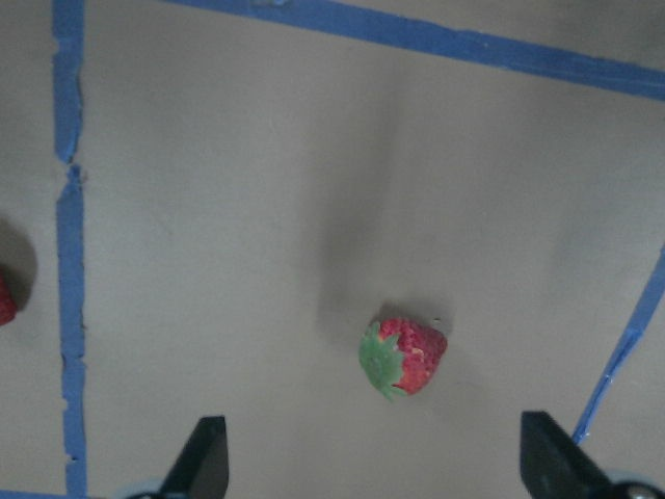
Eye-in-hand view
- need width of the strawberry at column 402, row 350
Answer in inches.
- 1.2 in.
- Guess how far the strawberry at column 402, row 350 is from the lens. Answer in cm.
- 18.4 cm.
